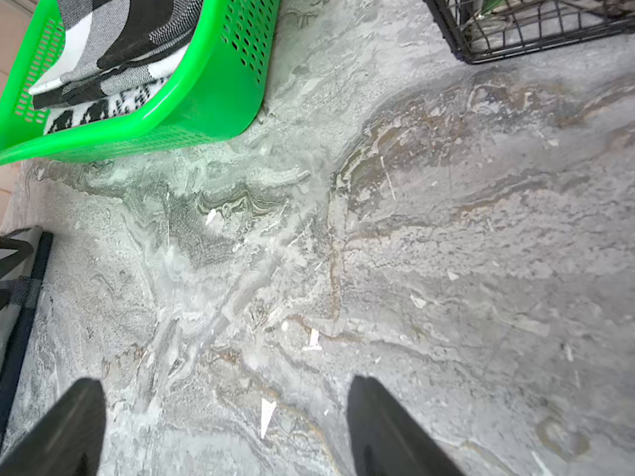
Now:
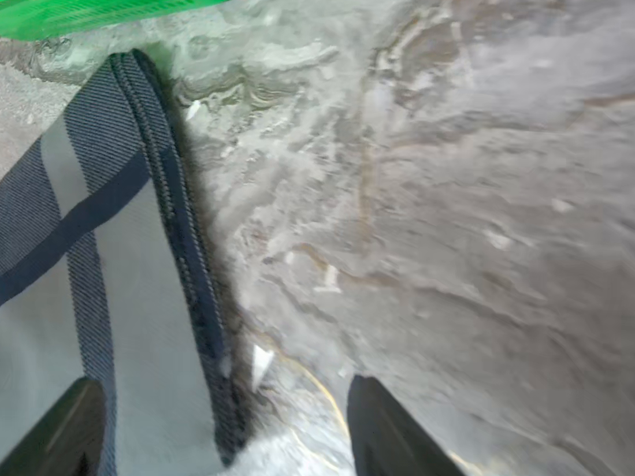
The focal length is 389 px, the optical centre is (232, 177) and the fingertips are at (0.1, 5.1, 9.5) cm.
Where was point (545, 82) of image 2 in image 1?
[436, 196]
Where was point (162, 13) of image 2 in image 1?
[186, 145]
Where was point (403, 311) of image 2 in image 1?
[364, 359]
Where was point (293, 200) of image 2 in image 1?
[285, 282]
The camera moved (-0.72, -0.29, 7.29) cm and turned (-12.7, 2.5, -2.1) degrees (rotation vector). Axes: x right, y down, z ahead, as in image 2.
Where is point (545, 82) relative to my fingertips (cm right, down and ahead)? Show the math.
In image 1: (436, 196)
Lens distortion: small
Without the rotation = (436, 196) rotated by (12.7, -2.5, 2.1) degrees = (418, 117)
Disparity in x = 418 − 545 = -127 px
Pixels from centre = 418 − 232 = 186 px
Depth = (focal length × move right − pixels from centre × move ahead) / disparity = (389 × (-0.72) − 186 × 7.29) / (-127) = (-280.08 − 1355.94) / (-127) = -1636.02 / (-127) = 12.9 cm
Right of the camera ≈ 10.4 cm
Down from the camera ≈ -2.9 cm
Offset = (right, down, depth) − fingertips = (10.4, -2.9, 12.9) − (0.1, 5.1, 9.5) = (10.3, -8.0, 3.4) cm
Between the fingers? no
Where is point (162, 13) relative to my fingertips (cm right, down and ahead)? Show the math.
In image 1: (186, 145)
Lens distortion: small, but non-square pixels can throw off triangulation
Estimated depth ≈ 25.4 cm
Right of the camera ≈ -4.6 cm
Down from the camera ≈ -10.0 cm
Offset = (right, down, depth) − fingertips = (-4.6, -10.0, 25.4) − (0.1, 5.1, 9.5) = (-4.7, -15.1, 15.9) cm
Between the fingers? no
